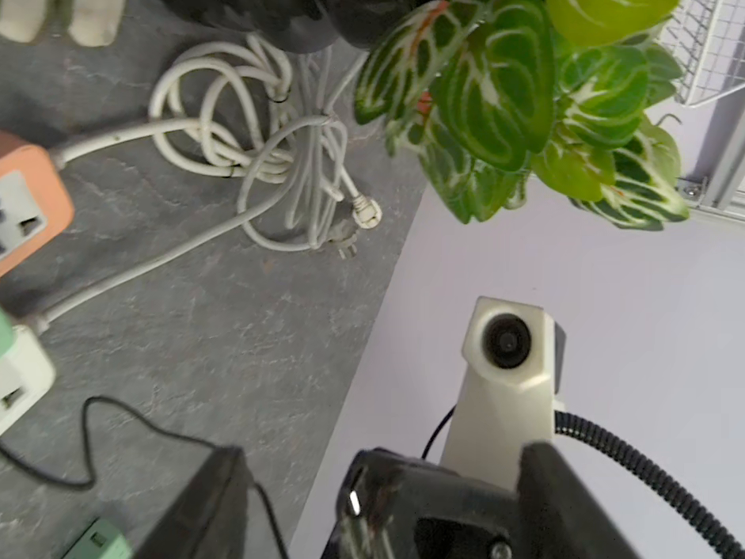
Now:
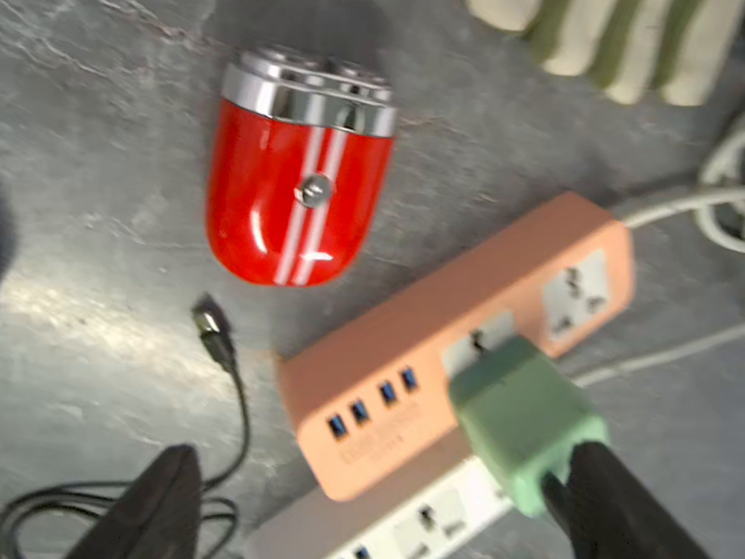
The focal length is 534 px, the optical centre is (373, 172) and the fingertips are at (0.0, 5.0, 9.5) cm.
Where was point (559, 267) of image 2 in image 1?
out of view
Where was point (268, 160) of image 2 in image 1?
out of view
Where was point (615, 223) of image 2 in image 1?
[32, 147]
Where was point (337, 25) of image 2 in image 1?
out of view
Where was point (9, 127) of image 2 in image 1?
out of view
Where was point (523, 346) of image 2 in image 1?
out of view
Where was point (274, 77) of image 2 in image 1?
out of view
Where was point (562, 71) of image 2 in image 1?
out of view
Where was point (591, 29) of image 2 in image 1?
out of view
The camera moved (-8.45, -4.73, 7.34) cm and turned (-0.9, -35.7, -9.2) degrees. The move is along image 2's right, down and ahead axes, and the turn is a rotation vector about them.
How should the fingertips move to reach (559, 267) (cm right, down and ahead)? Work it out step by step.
Same point in image 1: out of view, so can't triangulate
Depth by eye ≈ 21.8 cm
Right of the camera ≈ 7.6 cm
Down from the camera ≈ 3.6 cm
From the fingertips = (right, down, depth) − fingertips = (7.6, 3.6, 21.8) − (0.0, 5.0, 9.5) = (7.6, -1.4, 12.3) cm
Between the fingers? no
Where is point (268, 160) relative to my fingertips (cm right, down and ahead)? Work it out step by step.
Same point in image 1: out of view, so can't triangulate
Depth by eye ≈ 14.6 cm
Right of the camera = (x − centre x) × depth / focal length = (268 − 373) × 14.6 / 534 = -2.9 cm
Down from the camera = (y − centre y) × depth / focal length = (160 − 172) × 14.6 / 534 = -0.3 cm
From the fingertips = (right, down, depth) − fingertips = (-2.9, -0.3, 14.6) − (0.0, 5.0, 9.5) = (-2.9, -5.3, 5.1) cm
Between the fingers? no
